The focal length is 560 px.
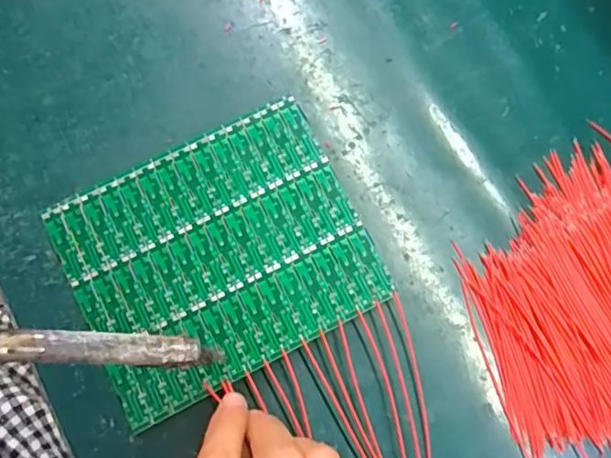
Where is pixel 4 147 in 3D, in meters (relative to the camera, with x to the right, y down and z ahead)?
(-0.173, -0.047, 0.324)

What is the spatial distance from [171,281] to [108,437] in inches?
3.36

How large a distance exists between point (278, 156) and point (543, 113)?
15.7cm

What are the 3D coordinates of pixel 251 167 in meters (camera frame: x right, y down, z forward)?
(-0.030, -0.034, 0.307)

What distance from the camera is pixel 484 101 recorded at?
32.5 cm

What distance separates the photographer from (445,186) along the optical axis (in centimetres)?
31.7

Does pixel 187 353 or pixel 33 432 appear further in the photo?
pixel 33 432

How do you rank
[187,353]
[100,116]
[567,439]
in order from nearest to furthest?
[187,353] → [567,439] → [100,116]

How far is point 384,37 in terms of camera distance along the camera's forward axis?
0.332 meters

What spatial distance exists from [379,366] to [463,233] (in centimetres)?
8.6

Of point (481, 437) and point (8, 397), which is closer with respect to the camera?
point (481, 437)

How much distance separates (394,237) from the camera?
0.312 metres

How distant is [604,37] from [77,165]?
0.320 metres

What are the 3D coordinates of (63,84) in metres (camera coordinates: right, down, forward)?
(-0.142, -0.085, 0.330)

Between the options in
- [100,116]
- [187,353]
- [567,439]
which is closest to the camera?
[187,353]

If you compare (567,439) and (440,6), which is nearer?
(567,439)

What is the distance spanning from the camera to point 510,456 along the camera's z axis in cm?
28.9

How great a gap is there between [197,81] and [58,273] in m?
0.133

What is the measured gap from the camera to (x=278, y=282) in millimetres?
296

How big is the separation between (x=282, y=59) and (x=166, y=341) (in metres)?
0.178

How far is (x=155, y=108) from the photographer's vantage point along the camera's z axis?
1.070 feet

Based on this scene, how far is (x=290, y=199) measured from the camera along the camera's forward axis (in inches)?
11.96

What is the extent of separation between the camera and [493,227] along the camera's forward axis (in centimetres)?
31.1
